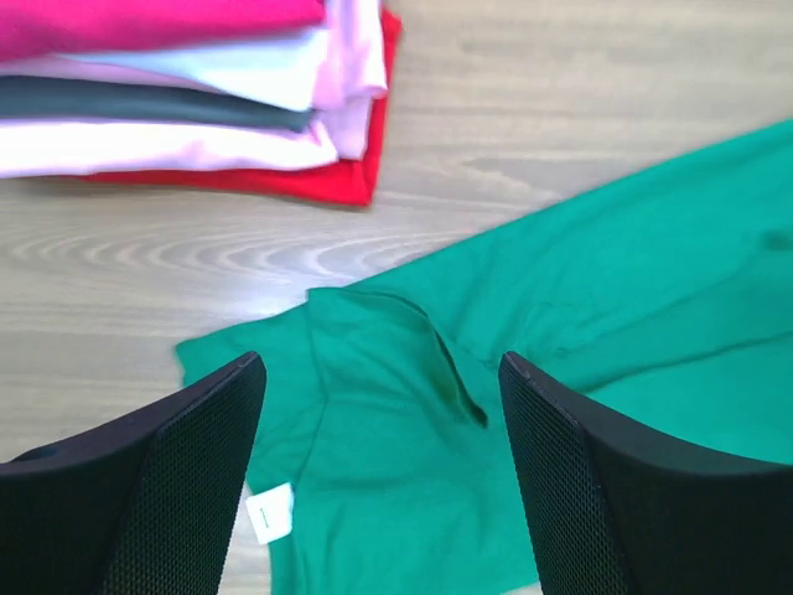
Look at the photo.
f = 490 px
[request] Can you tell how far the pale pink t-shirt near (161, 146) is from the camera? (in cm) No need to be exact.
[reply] From where the picture was taken, the pale pink t-shirt near (161, 146) is about 29 centimeters away.
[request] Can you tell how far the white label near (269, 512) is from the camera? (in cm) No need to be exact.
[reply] From where the picture was taken, the white label near (269, 512) is about 32 centimeters away.
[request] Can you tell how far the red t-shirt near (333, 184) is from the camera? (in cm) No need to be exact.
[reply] From where the picture was taken, the red t-shirt near (333, 184) is about 33 centimeters away.
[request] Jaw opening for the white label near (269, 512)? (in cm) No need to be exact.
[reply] Side to side, the width of the white label near (269, 512) is about 3 centimeters.
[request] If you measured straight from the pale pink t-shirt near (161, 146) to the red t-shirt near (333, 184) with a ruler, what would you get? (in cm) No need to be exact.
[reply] The red t-shirt near (333, 184) lies at a distance from the pale pink t-shirt near (161, 146) of about 11 centimeters.
